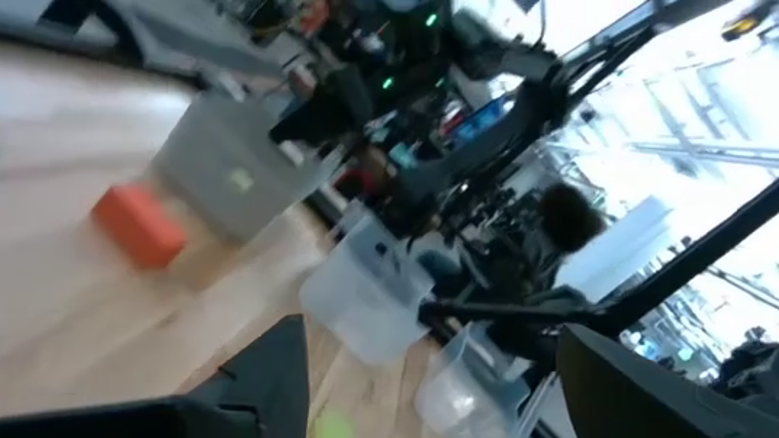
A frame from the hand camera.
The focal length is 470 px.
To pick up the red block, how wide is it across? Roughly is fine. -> 4 cm
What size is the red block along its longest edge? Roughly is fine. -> 7 cm
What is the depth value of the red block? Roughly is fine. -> 35 cm
